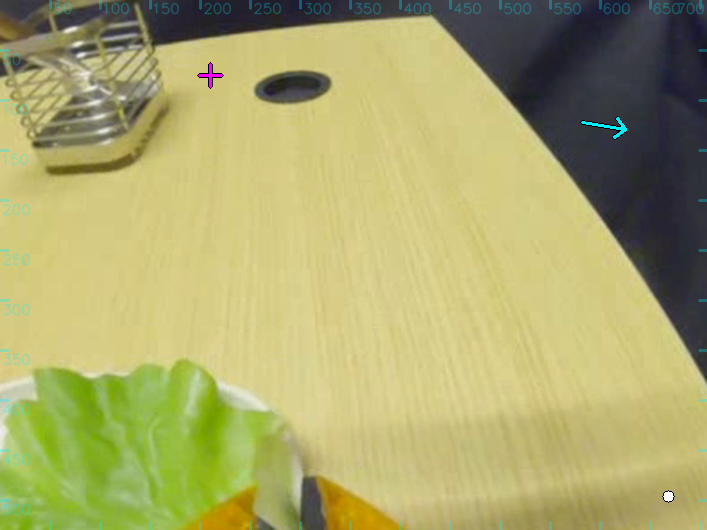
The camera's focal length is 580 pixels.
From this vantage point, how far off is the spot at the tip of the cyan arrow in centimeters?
73.5 centimetres

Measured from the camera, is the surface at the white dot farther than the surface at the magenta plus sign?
no

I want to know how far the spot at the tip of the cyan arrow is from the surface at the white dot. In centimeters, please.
70.8 centimetres

